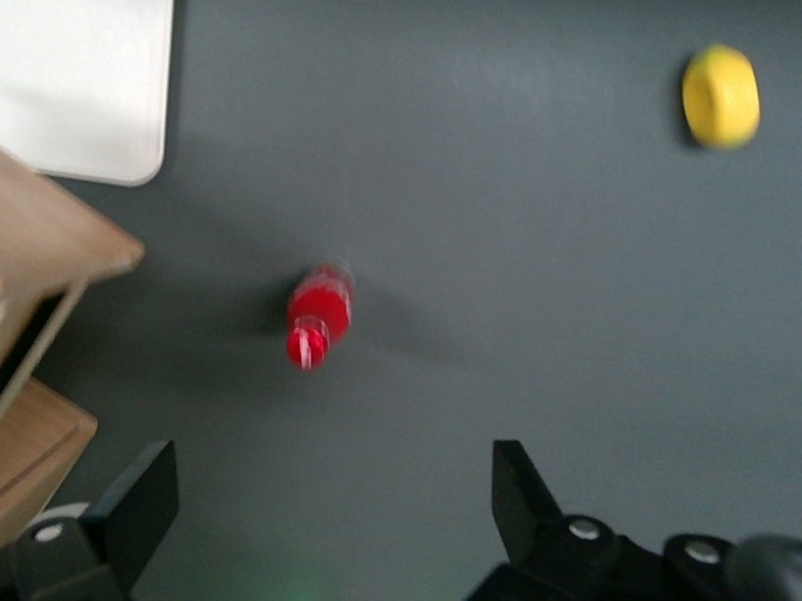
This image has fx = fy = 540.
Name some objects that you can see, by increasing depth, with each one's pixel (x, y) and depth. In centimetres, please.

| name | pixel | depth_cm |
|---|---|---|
| red bottle | [320, 308] | 41.9 |
| yellow toy | [720, 96] | 47.7 |

